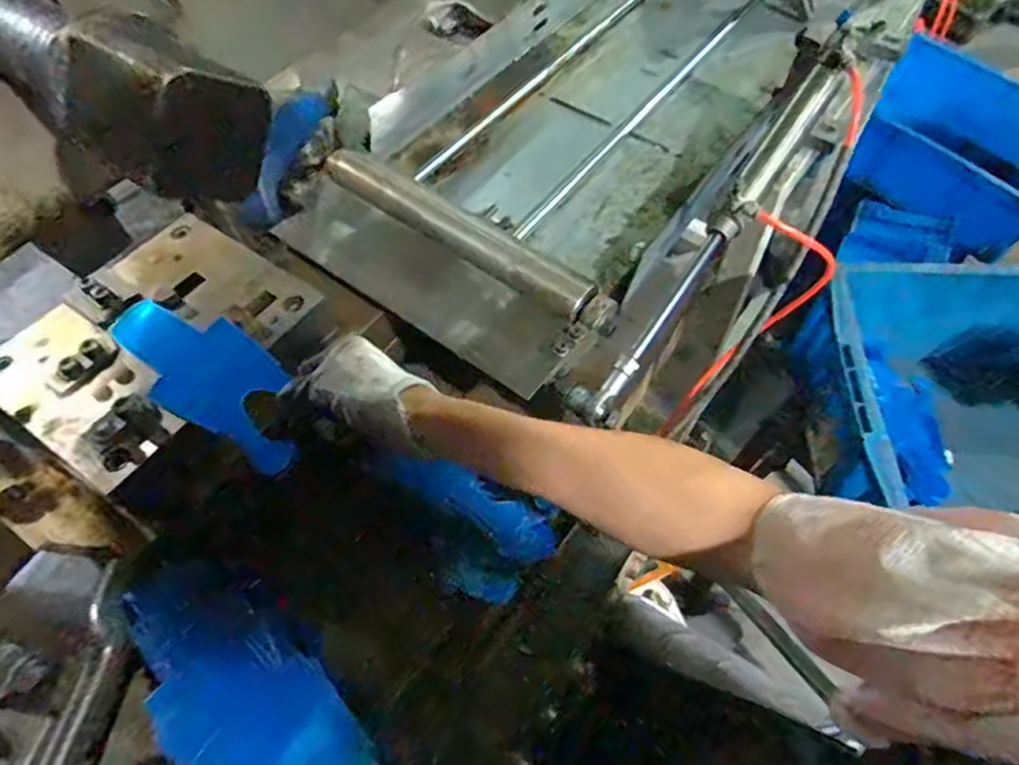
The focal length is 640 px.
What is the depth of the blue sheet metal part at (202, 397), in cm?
45.3
